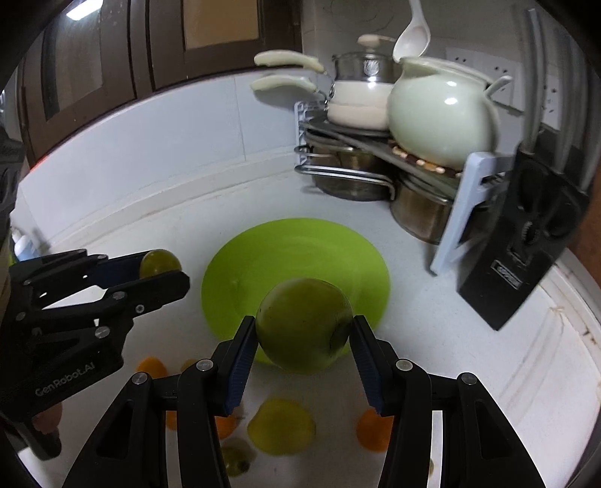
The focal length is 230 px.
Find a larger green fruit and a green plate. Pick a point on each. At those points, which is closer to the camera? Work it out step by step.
Larger green fruit: at (305, 317), depth: about 9.2 cm
Green plate: at (276, 251), depth: about 31.3 cm
Comparison: 9.2 < 31.3
Closer to the camera: larger green fruit
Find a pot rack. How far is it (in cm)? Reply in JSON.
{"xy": [493, 166], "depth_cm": 16.9}
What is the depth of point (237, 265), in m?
0.290
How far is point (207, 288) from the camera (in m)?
0.253
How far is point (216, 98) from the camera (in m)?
0.359
